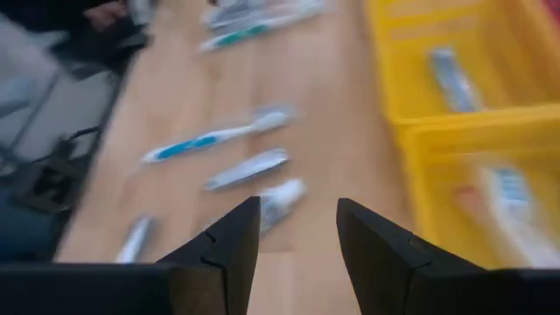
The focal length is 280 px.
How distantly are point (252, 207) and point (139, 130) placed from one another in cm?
29.8

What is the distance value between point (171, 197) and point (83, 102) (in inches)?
9.22

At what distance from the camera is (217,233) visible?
0.073m

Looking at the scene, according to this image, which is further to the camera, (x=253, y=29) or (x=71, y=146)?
(x=253, y=29)

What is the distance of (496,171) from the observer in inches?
7.02

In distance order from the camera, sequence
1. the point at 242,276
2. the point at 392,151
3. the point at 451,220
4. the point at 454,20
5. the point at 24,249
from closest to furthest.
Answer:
the point at 242,276, the point at 451,220, the point at 392,151, the point at 454,20, the point at 24,249

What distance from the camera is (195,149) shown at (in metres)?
0.302

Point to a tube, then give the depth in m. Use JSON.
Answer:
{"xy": [451, 79], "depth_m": 0.245}

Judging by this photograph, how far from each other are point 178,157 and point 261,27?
0.200 meters

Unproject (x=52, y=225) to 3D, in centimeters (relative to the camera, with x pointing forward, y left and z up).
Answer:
(29.3, 23.6, -6.9)

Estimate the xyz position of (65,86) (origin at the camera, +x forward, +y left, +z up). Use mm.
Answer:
(429, 325, 112)

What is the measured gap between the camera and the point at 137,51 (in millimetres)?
431

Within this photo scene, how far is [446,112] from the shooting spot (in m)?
0.242

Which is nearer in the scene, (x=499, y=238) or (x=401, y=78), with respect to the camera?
(x=499, y=238)

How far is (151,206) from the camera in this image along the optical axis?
0.280 metres

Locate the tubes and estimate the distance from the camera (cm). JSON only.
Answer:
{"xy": [248, 168], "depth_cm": 25.9}

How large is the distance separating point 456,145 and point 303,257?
0.133 m

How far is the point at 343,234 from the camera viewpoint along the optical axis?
9.8 cm

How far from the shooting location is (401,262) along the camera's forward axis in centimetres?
6.3
